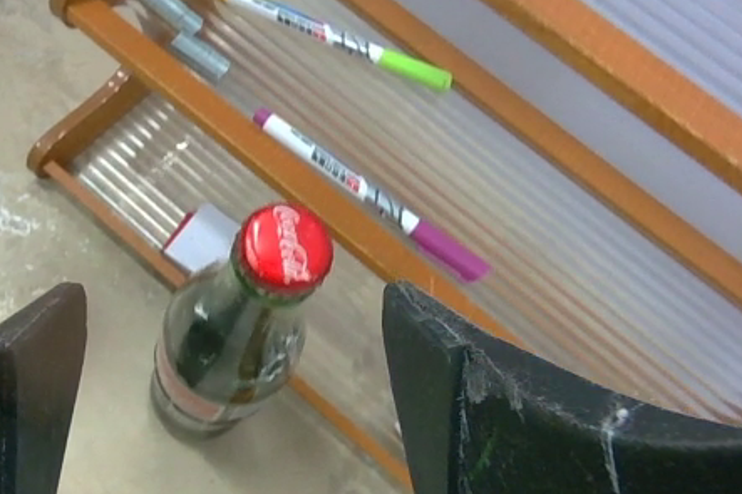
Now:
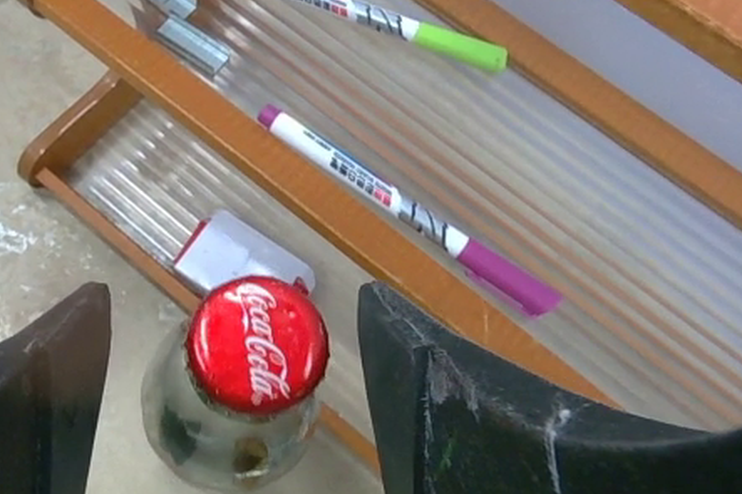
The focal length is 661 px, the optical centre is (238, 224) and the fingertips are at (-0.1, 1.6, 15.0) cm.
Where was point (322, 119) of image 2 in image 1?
[302, 123]
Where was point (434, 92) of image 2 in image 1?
[393, 106]
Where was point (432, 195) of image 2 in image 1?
[391, 186]
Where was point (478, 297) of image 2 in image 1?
[426, 266]
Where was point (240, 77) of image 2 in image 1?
[236, 86]
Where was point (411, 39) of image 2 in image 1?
[376, 62]
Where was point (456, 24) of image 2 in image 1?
[411, 51]
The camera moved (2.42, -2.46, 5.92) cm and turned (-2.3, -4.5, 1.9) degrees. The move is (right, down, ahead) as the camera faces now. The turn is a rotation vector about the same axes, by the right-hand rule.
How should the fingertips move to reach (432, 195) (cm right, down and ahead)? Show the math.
In image 1: (391, 186)
Lens distortion: small
Corrected for the turn = (391, 186) rotated by (2.3, 4.5, -1.9) degrees = (446, 152)
Parallax in y = 152 - 195 = -43 px
Pixels from centre = 152 - 224 = -72 px
Depth = (focal length · move down - pixels from centre · move ahead) / parallax = (661 · (-2.46) - (-72) · 5.92) / (-43) = (-1626.06 - (-426.24)) / (-43) = -1199.82 / (-43) = 27.9 cm
Right of the camera = (x - centre x) · depth / focal length = (432 - 238) · 27.9 / 661 = 8.2 cm
Down from the camera = (y - centre y) · depth / focal length = (195 - 224) · 27.9 / 661 = -1.2 cm
Offset = (right, down, depth) - fingertips = (8.2, -1.2, 27.9) - (-0.1, 1.6, 15.0) = (8.3, -2.8, 12.9) cm
Between the fingers? no
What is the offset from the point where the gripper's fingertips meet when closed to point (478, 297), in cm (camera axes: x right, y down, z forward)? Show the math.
In image 1: (426, 266)
Lens distortion: small
Corrected for the turn = (426, 266) rotated by (2.3, 4.5, -1.9) degrees = (484, 233)
Parallax in y = 233 - 297 = -64 px
Pixels from centre = 233 - 224 = 9 px
Depth = (focal length · move down - pixels from centre · move ahead) / parallax = (661 · (-2.46) - 9 · 5.92) / (-64) = (-1626.06 - 53.28) / (-64) = -1679.34 / (-64) = 26.2 cm
Right of the camera = (x - centre x) · depth / focal length = (478 - 238) · 26.2 / 661 = 9.5 cm
Down from the camera = (y - centre y) · depth / focal length = (297 - 224) · 26.2 / 661 = 2.9 cm
Offset = (right, down, depth) - fingertips = (9.5, 2.9, 26.2) - (-0.1, 1.6, 15.0) = (9.6, 1.3, 11.2) cm
Between the fingers? no
